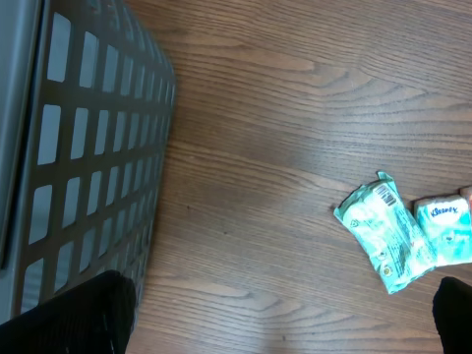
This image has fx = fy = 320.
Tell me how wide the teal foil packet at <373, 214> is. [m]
approximately 0.065 m
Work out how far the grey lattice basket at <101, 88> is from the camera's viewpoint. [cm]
approximately 17.2 cm
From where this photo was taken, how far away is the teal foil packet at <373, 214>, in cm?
approximately 35.7 cm
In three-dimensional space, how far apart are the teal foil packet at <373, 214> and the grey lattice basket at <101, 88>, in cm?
approximately 28.7 cm
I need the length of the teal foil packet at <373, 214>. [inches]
approximately 4.6 in
